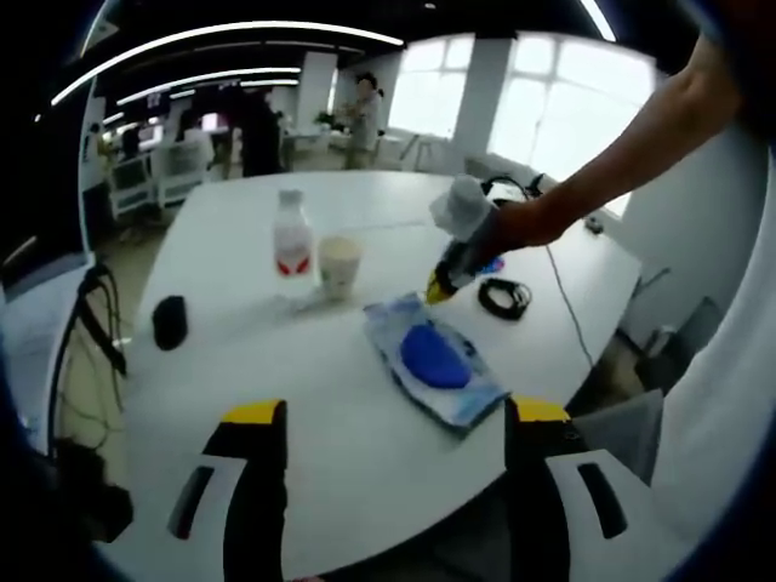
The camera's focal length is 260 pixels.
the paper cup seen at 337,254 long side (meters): 0.10
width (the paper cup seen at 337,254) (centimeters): 5
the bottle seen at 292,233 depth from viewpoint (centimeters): 29
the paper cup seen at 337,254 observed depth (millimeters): 355
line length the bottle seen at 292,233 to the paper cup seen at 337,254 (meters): 0.08
